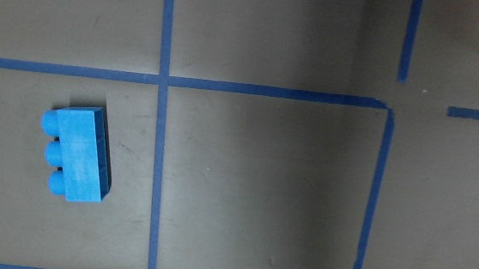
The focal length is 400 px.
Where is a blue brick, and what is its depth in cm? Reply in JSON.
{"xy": [79, 152], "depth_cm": 40.2}
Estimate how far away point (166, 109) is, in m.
0.417
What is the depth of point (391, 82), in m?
0.404
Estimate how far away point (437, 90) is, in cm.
40.5
